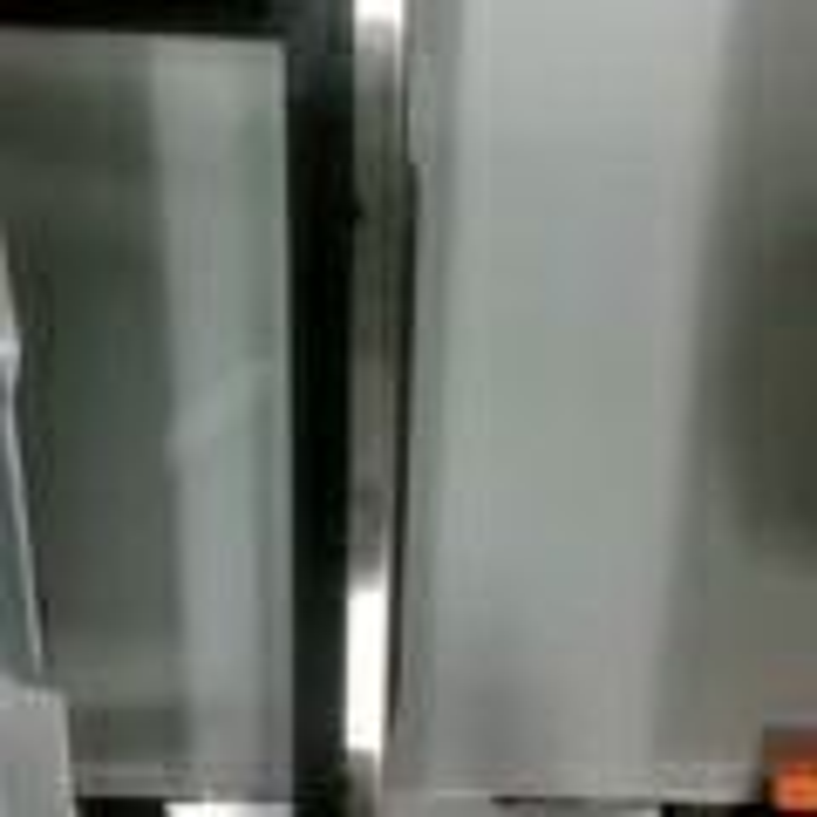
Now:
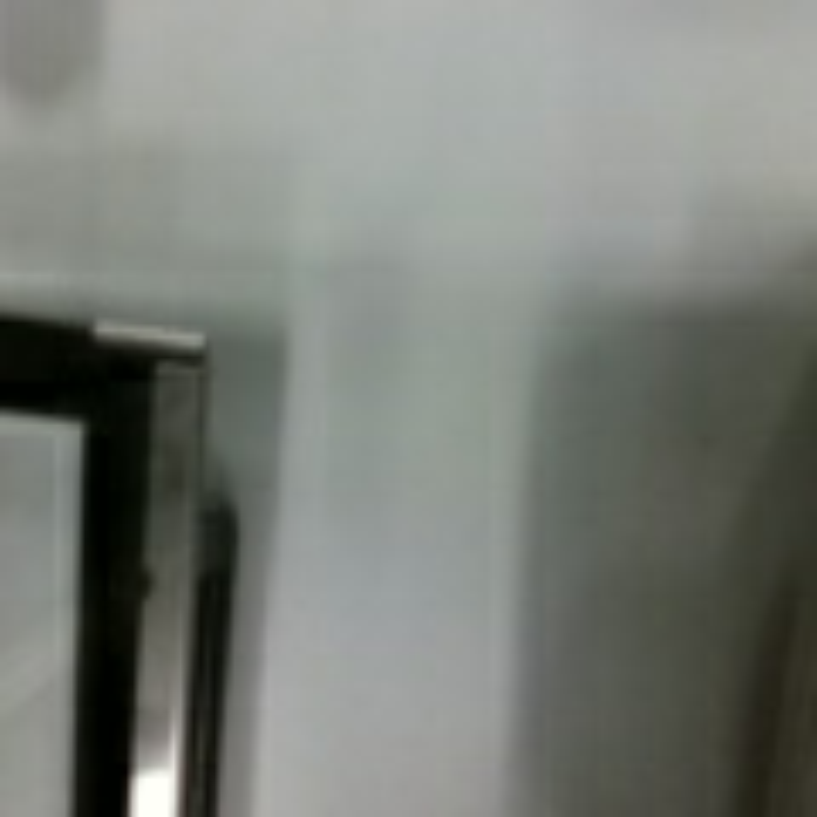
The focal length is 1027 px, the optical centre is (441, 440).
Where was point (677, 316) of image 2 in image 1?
out of view
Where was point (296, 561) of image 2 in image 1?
[473, 228]
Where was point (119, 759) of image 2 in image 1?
[330, 402]
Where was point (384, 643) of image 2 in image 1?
[563, 312]
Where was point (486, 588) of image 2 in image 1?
[668, 248]
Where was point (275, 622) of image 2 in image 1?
[454, 294]
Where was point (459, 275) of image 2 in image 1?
out of view
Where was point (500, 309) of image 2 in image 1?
out of view
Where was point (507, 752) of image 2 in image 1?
[686, 420]
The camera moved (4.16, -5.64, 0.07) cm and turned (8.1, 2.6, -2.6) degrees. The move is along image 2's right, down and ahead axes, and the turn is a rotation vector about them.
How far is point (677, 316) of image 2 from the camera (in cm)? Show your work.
In image 1: out of view, so can't triangulate
Estimated depth: about 30.2 cm
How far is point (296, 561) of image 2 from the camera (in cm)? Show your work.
In image 1: (473, 228)
Lens distortion: small
Without the rotation = (473, 228) rotated by (-8.1, -2.6, 2.6) degrees = (432, 377)
Parallax in y = 377 - 561 = -184 px
Pixels from centre = 377 - 440 = -63 px
Depth = (focal length * move down - pixels from centre * move ahead) / parallax = (1027 * (-5.64) - (-63) * 0.07) / (-184) = (-5792.28 - (-4.41)) / (-184) = -5787.87 / (-184) = 31.5 cm
